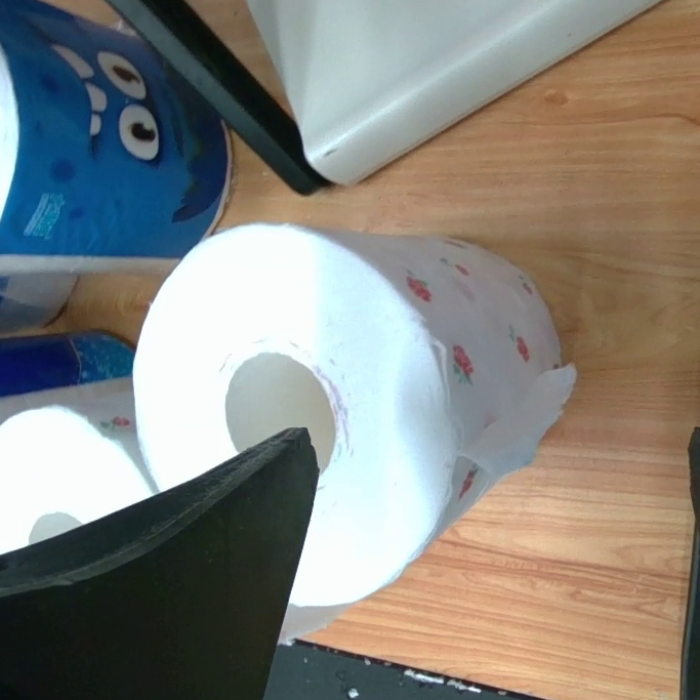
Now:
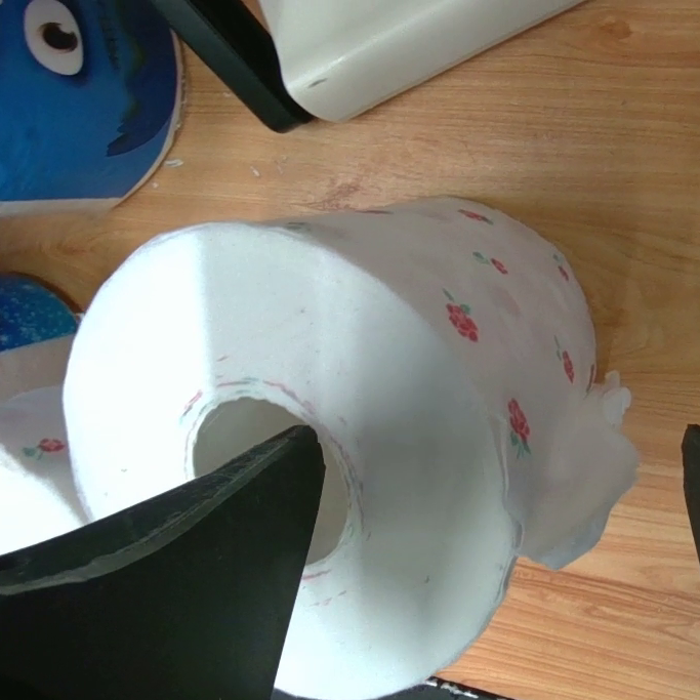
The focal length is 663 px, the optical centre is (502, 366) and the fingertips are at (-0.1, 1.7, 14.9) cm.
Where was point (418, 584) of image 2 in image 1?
[388, 488]
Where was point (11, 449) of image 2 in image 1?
[94, 422]
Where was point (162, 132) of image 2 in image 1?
[214, 204]
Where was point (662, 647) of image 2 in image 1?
[641, 626]
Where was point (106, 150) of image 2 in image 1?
[171, 217]
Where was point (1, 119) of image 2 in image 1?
[98, 191]
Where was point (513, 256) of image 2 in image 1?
[478, 267]
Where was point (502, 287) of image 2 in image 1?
[461, 280]
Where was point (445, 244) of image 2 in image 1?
[415, 248]
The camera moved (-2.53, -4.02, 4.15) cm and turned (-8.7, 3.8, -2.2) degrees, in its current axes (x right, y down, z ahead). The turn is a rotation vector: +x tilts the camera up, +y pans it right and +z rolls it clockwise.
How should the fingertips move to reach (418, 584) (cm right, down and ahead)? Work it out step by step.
In image 1: (388, 488)
Lens distortion: small
With the camera's turn undone = (388, 488) rotated by (8.7, -3.8, 2.2) degrees = (342, 382)
Parallax in y = 382 − 584 = -202 px
Pixels from centre = 382 − 366 = 16 px
Depth = (focal length × move down − pixels from centre × move ahead) / parallax = (663 × (-4.02) − 16 × 4.15) / (-202) = (-2665.26 − 66.4) / (-202) = -2731.66 / (-202) = 13.5 cm
Right of the camera = (x − centre x) × depth / focal length = (418 − 502) × 13.5 / 663 = -1.7 cm
Down from the camera = (y − centre y) × depth / focal length = (584 − 366) × 13.5 / 663 = 4.4 cm
From the fingertips = (right, down, depth) − fingertips = (-1.7, 4.4, 13.5) − (-0.1, 1.7, 14.9) = (-1.6, 2.7, -1.4) cm
Would the fingertips close on that exact spot? maybe
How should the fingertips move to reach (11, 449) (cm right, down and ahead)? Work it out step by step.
In image 1: (94, 422)
Lens distortion: small
With the camera's turn undone = (94, 422) rotated by (8.7, -3.8, 2.2) degrees = (30, 304)
Parallax in y = 304 − 449 = -145 px
Pixels from centre = 304 − 366 = -62 px
Depth = (focal length × move down − pixels from centre × move ahead) / parallax = (663 × (-4.02) − (-62) × 4.15) / (-145) = (-2665.26 − (-257.3)) / (-145) = -2407.96 / (-145) = 16.6 cm
Right of the camera ≈ -12.5 cm
Down from the camera ≈ 2.1 cm
From the fingertips = (right, down, depth) − fingertips = (-12.5, 2.1, 16.6) − (-0.1, 1.7, 14.9) = (-12.4, 0.4, 1.7) cm
Would the fingertips close on that exact spot? no
